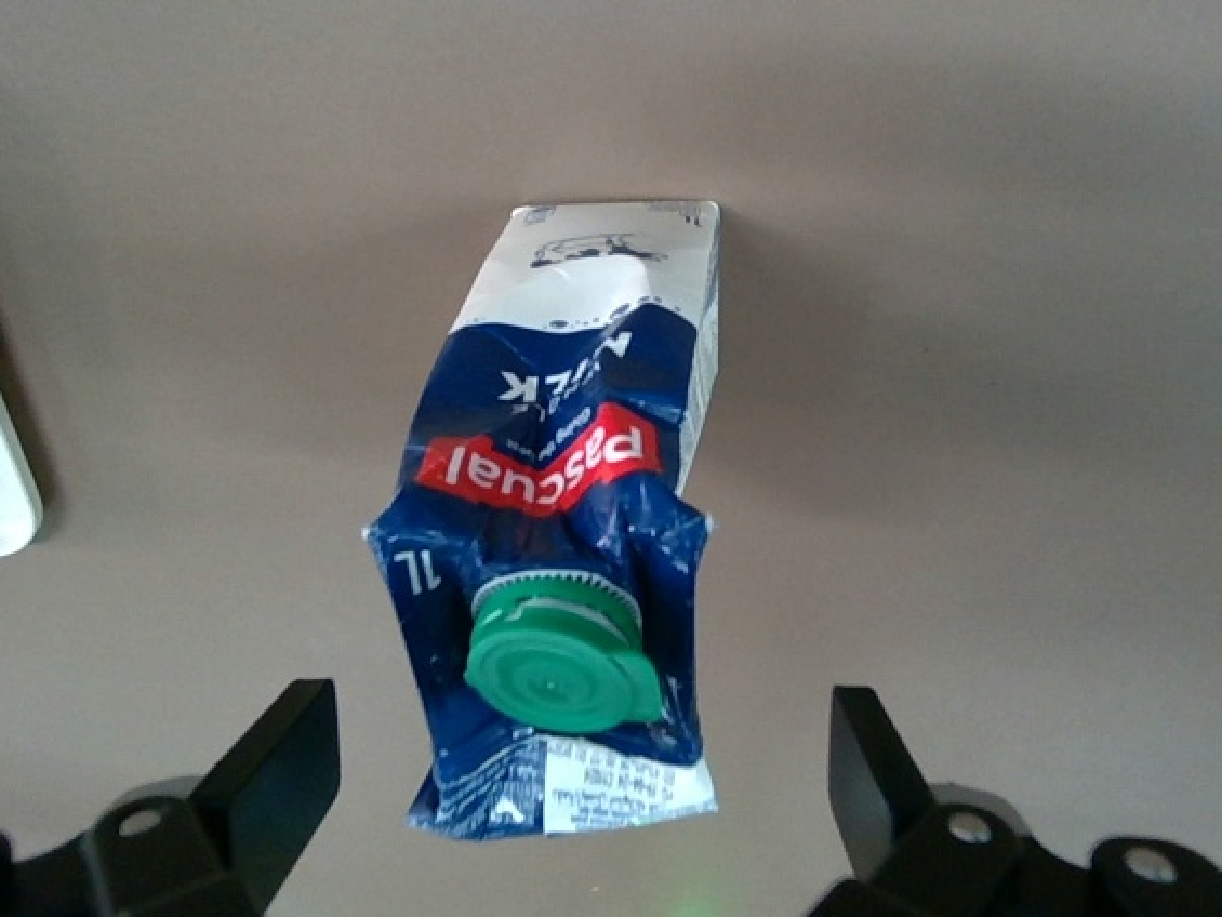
(1) Give your best guess for how wide the green cap @ (x=559, y=658) is. Use a full sentence.
Solution: The true width of the green cap @ (x=559, y=658) is 1.2 in.
